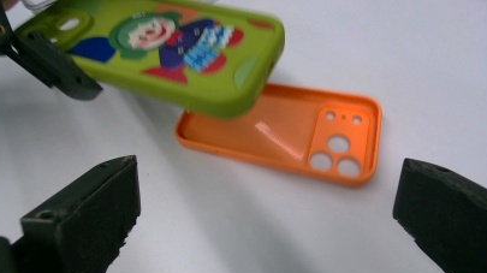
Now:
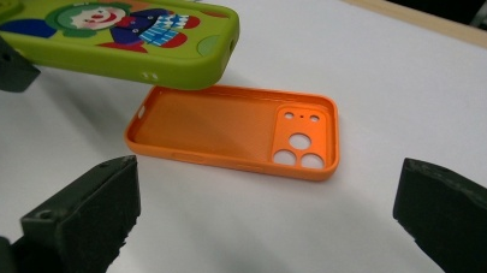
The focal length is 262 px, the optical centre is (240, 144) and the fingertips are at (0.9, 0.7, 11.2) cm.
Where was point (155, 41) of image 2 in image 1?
[196, 66]
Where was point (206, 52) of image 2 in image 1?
[240, 82]
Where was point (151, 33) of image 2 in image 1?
[194, 55]
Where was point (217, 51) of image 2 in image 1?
[251, 81]
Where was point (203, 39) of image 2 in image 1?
[242, 62]
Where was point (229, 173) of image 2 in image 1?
[266, 173]
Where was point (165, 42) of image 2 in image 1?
[205, 68]
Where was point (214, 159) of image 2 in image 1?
[253, 159]
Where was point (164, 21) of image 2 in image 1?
[208, 36]
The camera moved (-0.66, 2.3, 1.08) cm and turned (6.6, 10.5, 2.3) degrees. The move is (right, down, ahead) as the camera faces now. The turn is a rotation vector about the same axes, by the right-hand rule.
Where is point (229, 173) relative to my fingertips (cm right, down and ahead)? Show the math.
In image 1: (266, 173)
Lens distortion: small
With the camera's turn undone = (266, 173) rotated by (-6.6, -10.5, -2.3) degrees = (220, 204)
Disparity in y = 204 − 173 = 31 px
Pixels from centre = 204 − 144 = 60 px
Depth = (focal length × move down − pixels from centre × move ahead) / disparity = (262 × 2.3 − 60 × 1.08) / 31 = (602.6 − 64.8) / 31 = 537.8 / 31 = 17.3 cm
Right of the camera = (x − centre x) × depth / focal length = (229 − 240) × 17.3 / 262 = -0.7 cm
Down from the camera = (y − centre y) × depth / focal length = (173 − 144) × 17.3 / 262 = 1.9 cm
Offset = (right, down, depth) − fingertips = (-0.7, 1.9, 17.3) − (0.9, 0.7, 11.2) = (-1.6, 1.2, 6.1) cm
Between the fingers? no
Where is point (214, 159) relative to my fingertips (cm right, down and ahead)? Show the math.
In image 1: (253, 159)
Lens distortion: small
With the camera's turn undone = (253, 159) rotated by (-6.6, -10.5, -2.3) degrees = (206, 190)
Disparity in y = 190 − 159 = 31 px
Pixels from centre = 190 − 144 = 46 px
Depth = (focal length × move down − pixels from centre × move ahead) / disparity = (262 × 2.3 − 46 × 1.08) / 31 = (602.6 − 49.68) / 31 = 552.92 / 31 = 17.8 cm
Right of the camera = (x − centre x) × depth / focal length = (214 − 240) × 17.8 / 262 = -1.8 cm
Down from the camera = (y − centre y) × depth / focal length = (159 − 144) × 17.8 / 262 = 1.0 cm
Offset = (right, down, depth) − fingertips = (-1.8, 1.0, 17.8) − (0.9, 0.7, 11.2) = (-2.7, 0.3, 6.6) cm
Between the fingers? no
